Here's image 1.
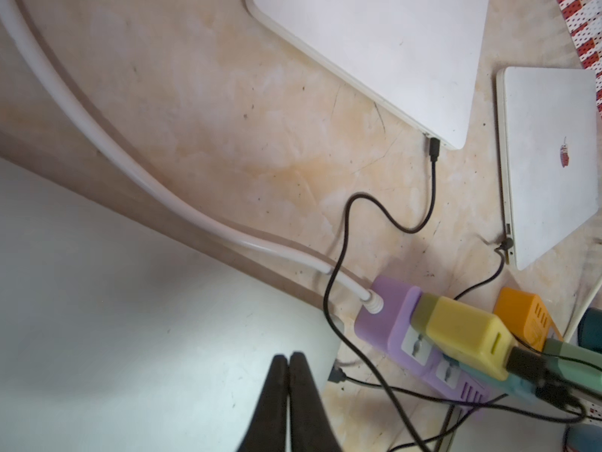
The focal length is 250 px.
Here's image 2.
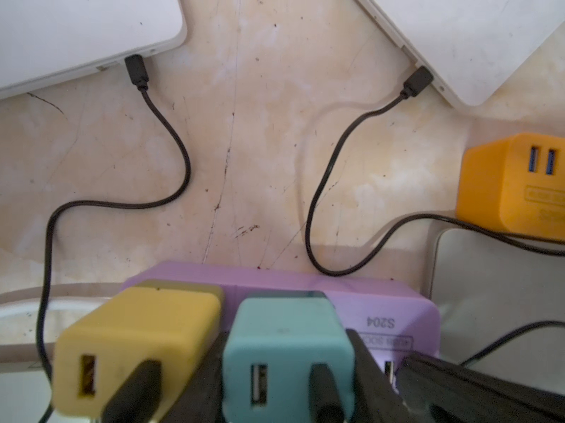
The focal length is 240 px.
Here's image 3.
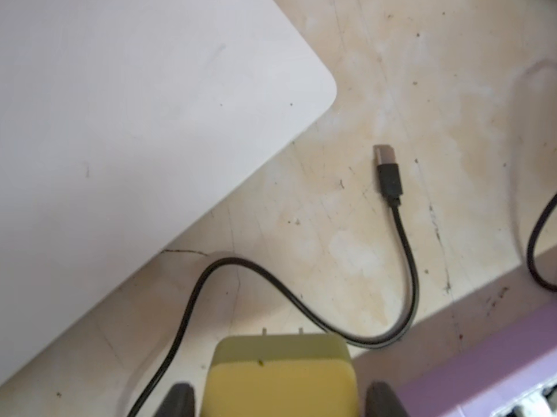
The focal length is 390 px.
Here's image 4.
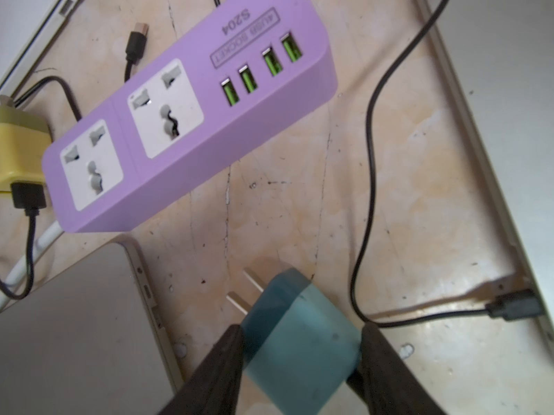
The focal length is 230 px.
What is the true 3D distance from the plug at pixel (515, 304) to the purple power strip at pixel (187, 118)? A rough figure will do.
The vector from the plug at pixel (515, 304) to the purple power strip at pixel (187, 118) has a length of 0.15 m.
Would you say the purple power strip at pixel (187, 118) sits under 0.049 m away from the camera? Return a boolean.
false
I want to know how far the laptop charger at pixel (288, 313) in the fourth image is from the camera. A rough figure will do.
The laptop charger at pixel (288, 313) in the fourth image has a depth from the camera of 0.09 m.
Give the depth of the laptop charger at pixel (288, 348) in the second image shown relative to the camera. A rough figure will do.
The picture puts the laptop charger at pixel (288, 348) in the second image shown at a depth of 0.07 m.
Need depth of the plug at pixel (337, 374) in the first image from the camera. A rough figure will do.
The z-distance from the camera to the plug at pixel (337, 374) in the first image is 0.18 m.
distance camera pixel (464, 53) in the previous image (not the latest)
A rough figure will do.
The distance from the camera to pixel (464, 53) in the previous image (not the latest) is 0.18 m.
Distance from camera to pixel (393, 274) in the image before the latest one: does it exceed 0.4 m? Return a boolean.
false
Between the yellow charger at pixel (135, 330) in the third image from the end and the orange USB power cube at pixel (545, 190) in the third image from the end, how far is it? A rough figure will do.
The real-world distance between the orange USB power cube at pixel (545, 190) in the third image from the end and the yellow charger at pixel (135, 330) in the third image from the end is approximately 0.19 m.
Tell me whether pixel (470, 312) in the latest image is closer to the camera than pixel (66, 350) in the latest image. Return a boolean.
true
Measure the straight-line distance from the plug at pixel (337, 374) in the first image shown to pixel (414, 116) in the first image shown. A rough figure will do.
A string stretched from the plug at pixel (337, 374) in the first image shown to pixel (414, 116) in the first image shown would measure 0.19 m.
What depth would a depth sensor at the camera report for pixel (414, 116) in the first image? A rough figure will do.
Relative to the camera, pixel (414, 116) in the first image sits at a depth of 0.20 m.
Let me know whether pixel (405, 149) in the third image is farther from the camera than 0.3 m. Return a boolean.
false
